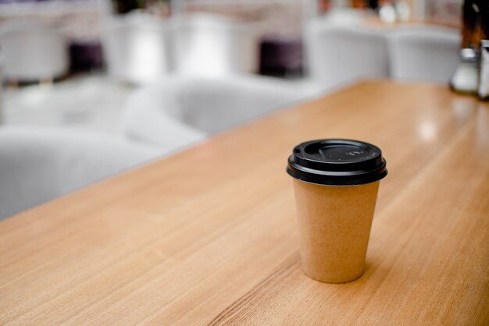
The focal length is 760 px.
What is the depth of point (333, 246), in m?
0.719
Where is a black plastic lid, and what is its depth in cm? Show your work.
Position in the image: (337, 162)
Edges: (288, 161), (385, 164)
Apparent size = √((385 − 288)² + (164 − 161)²) = 97 px
Physical size ≈ 8.8 cm
Depth = focal length × physical size / apparent size = 760 × 8.8 / 97 = 68.9 cm
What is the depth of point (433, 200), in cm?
92.1
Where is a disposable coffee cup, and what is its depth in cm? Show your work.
Position in the image: (335, 204)
Edges: (332, 282), (338, 139)
Apparent size = √((338 − 332)² + (282 − 139)²) = 143 px
Physical size ≈ 13.4 cm
Depth = focal length × physical size / apparent size = 760 × 13.4 / 143 = 71.2 cm
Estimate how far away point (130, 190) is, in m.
0.975
